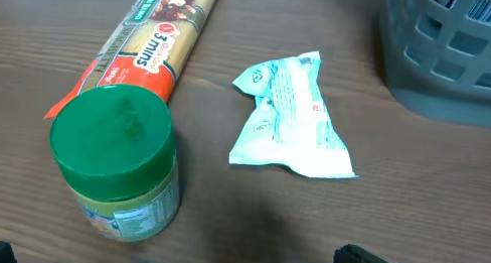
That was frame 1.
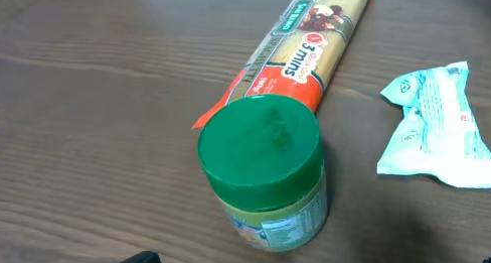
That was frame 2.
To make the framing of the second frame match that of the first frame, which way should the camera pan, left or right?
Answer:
right
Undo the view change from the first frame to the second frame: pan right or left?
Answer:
right
